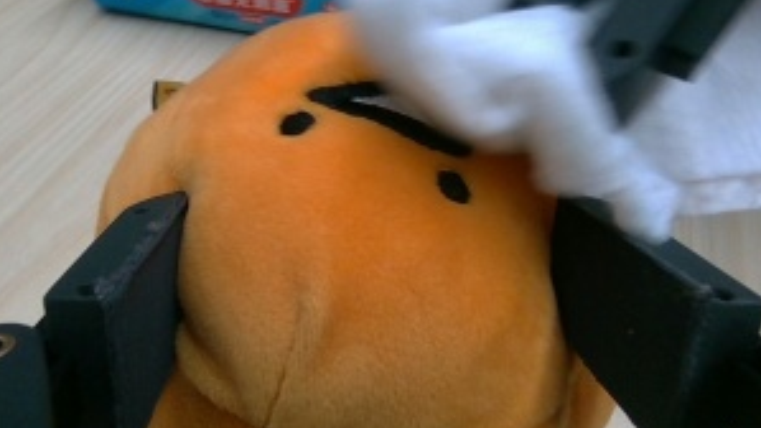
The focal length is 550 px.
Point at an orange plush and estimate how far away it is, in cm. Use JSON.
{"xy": [380, 375], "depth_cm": 7.1}
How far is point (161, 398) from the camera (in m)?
0.08
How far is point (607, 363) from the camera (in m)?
0.08
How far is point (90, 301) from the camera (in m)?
0.06
